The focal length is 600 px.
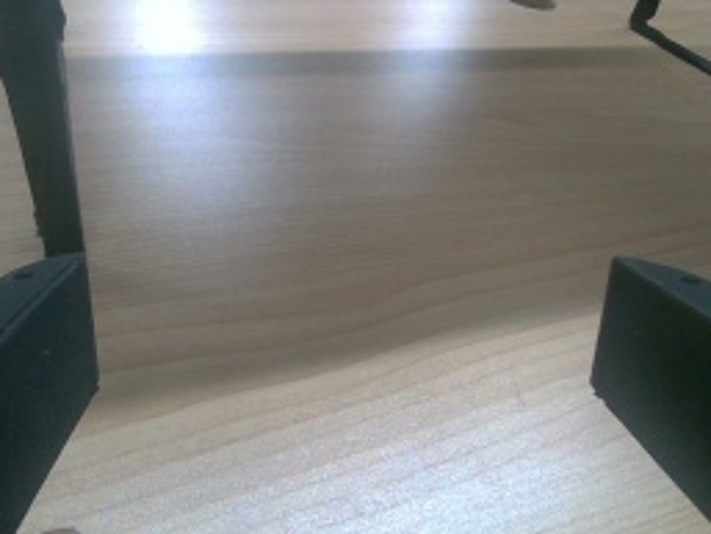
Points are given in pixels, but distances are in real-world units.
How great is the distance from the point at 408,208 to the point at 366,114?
0.062 m

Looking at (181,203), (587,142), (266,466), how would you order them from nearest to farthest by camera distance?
(266,466) → (181,203) → (587,142)

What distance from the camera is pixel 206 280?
0.160 meters

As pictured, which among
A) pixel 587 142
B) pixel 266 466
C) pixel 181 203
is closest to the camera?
pixel 266 466

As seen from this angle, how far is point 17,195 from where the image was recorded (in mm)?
170

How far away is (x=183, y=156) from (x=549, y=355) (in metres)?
0.130

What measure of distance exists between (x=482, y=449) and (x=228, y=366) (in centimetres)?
6.1

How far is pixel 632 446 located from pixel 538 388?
0.024 meters

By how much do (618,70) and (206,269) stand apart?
0.266m

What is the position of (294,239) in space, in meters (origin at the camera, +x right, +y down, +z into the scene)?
(-0.019, -0.008, 0.180)

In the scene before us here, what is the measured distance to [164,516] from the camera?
11.3 cm

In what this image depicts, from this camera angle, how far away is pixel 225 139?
0.212 m

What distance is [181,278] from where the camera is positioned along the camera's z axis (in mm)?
160

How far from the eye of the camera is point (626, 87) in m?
0.314

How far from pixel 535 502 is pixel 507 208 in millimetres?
107

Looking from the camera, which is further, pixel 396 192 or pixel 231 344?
pixel 396 192

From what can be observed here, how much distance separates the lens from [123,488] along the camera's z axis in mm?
115

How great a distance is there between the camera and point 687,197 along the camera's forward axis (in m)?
0.242

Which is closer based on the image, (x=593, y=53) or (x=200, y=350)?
(x=200, y=350)

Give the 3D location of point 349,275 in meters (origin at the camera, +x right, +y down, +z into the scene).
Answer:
(-0.002, 0.002, 0.173)

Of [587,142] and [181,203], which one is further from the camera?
[587,142]

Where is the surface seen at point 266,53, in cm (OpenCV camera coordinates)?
(-4.1, -9.8, 27.1)

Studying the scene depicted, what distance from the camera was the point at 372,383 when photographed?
147mm
